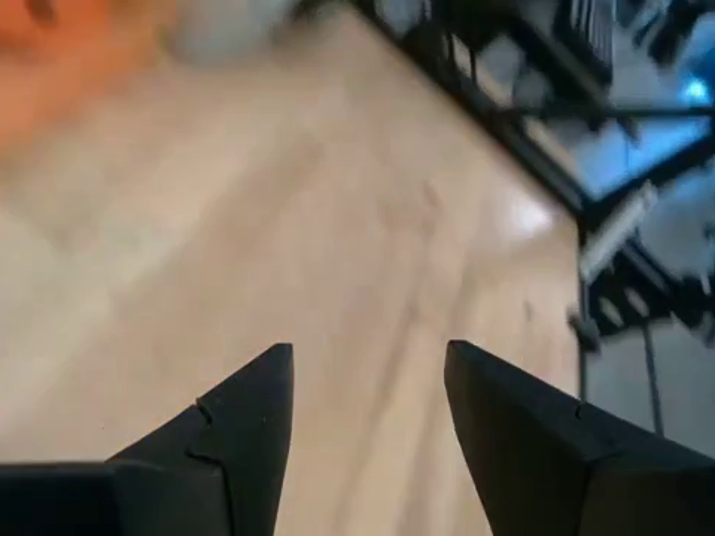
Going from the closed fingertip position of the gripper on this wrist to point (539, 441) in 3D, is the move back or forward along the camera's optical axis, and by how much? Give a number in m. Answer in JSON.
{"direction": "back", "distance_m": 0.041}

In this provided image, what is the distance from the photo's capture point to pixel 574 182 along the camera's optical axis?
0.775 metres

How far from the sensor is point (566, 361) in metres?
0.558

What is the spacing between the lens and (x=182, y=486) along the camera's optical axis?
4.6cm

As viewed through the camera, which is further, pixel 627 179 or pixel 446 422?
pixel 627 179

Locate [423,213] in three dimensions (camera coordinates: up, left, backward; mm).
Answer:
(58, -70, -522)

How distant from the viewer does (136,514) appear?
0.037 meters

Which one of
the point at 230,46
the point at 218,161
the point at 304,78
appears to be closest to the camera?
the point at 218,161

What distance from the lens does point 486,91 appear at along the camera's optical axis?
730 millimetres

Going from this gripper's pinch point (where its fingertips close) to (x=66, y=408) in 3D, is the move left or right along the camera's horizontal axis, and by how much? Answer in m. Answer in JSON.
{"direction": "left", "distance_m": 0.151}

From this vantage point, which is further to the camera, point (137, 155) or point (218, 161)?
point (218, 161)

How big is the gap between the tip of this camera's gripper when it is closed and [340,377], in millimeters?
251

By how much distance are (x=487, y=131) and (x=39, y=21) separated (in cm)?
57.3

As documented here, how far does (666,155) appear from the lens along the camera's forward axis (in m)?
0.676

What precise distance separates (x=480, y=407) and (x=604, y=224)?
2.423ft

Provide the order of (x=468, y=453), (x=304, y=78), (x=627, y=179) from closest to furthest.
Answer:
(x=468, y=453)
(x=304, y=78)
(x=627, y=179)

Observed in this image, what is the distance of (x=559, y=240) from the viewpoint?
692 mm

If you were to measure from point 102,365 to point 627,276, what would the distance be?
78.5 centimetres

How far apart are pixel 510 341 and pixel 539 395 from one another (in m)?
0.454

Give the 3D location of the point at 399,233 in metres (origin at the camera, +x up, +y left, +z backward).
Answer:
(0.034, -0.041, -0.479)

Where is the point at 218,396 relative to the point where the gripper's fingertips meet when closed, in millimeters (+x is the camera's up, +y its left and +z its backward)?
(-1, 24, 34)

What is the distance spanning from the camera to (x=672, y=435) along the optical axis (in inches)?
98.69

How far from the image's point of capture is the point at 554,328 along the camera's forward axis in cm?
57.5

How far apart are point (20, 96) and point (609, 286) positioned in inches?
32.50

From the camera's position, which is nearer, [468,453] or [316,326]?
[468,453]

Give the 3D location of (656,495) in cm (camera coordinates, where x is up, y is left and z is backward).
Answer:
(-2.2, -2.9, -4.9)

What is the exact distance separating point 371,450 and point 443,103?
0.496 meters
